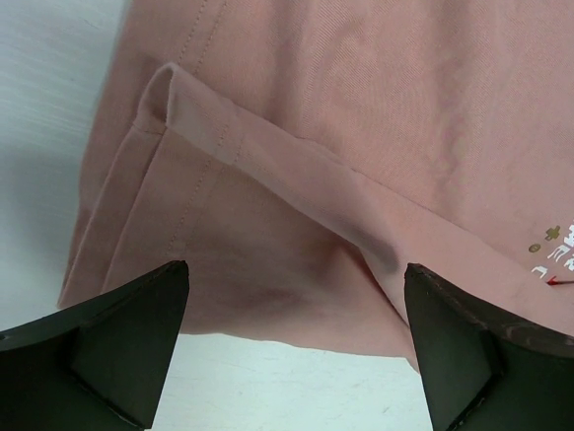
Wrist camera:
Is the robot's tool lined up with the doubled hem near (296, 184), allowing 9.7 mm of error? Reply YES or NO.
NO
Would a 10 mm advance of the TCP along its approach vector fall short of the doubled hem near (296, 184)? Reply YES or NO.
YES
